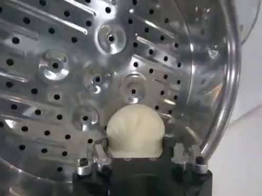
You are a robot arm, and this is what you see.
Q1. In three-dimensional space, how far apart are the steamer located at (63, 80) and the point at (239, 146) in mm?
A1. Around 457 mm

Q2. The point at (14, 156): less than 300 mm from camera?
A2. Yes

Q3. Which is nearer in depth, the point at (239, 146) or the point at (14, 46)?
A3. The point at (14, 46)

